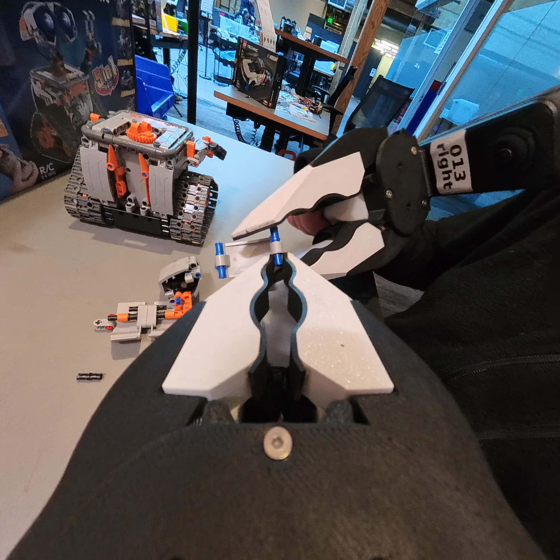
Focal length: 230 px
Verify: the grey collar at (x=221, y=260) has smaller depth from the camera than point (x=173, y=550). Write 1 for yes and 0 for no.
0
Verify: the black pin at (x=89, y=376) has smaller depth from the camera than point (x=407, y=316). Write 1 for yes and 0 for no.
1
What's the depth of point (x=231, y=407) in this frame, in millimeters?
70 mm
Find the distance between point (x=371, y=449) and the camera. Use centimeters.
4.8 cm
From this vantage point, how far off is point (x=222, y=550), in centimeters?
3.7 cm
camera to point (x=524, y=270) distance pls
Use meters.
0.221 m
